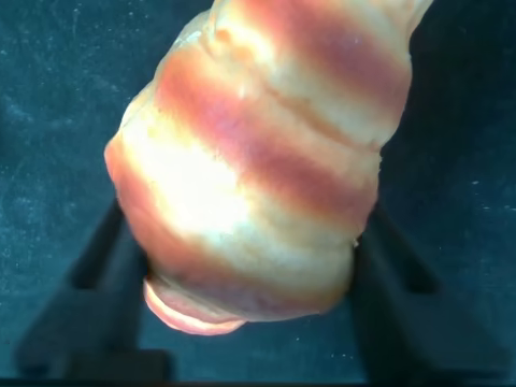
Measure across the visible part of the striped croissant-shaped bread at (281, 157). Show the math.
Actual span ≈ 7.0 cm
Endpoints: (125, 111), (377, 186)
Span in the image = √((377 - 125)² + (186 - 111)²) = 263 px
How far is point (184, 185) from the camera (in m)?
0.08
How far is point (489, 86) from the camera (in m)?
0.10
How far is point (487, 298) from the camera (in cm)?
15.6
